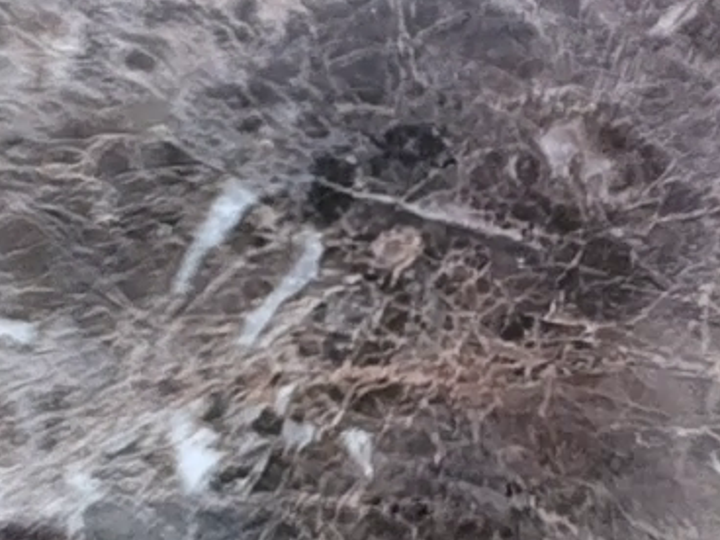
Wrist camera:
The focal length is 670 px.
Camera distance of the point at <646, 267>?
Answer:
~0.116 metres
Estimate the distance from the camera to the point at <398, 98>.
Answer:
~0.119 metres
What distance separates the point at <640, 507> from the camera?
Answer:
~0.115 metres
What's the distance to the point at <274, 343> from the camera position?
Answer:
~0.118 metres
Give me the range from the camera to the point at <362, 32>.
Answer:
~0.120 metres
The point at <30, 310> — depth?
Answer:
~0.120 metres
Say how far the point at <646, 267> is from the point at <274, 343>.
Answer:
~0.070 metres
